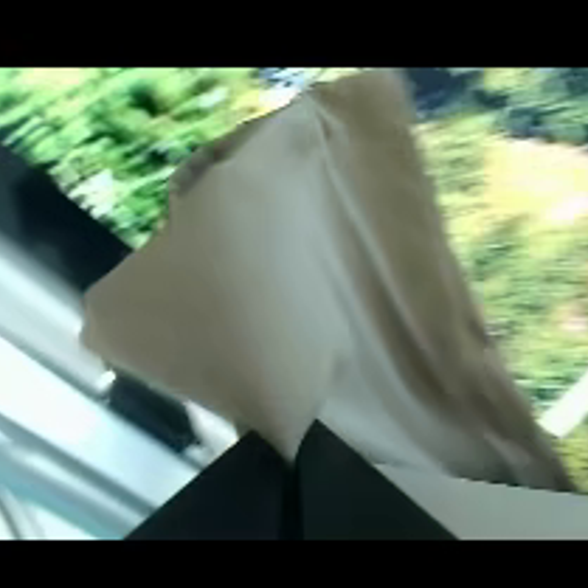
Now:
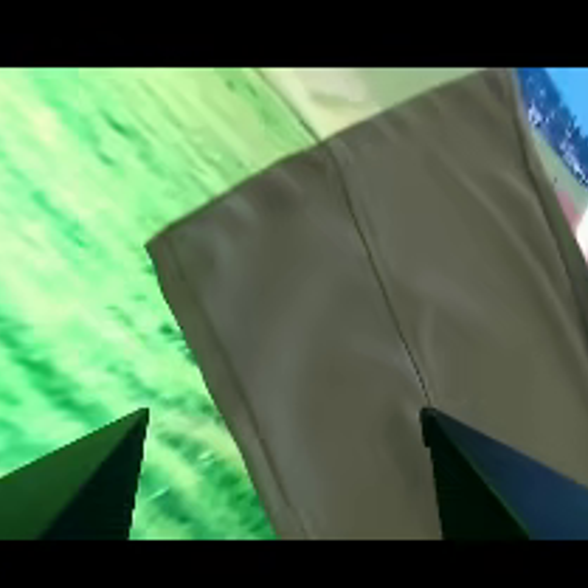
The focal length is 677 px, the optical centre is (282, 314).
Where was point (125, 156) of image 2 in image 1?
out of view
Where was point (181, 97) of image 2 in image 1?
out of view
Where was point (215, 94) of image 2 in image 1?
out of view
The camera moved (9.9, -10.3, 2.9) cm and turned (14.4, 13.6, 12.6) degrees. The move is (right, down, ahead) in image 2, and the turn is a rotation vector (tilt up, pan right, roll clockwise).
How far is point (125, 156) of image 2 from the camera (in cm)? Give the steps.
Match in image 1: out of view, so can't triangulate
Depth ≈ 28.4 cm
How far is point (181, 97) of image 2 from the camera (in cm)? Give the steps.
Match in image 1: out of view, so can't triangulate
Depth ≈ 29.5 cm
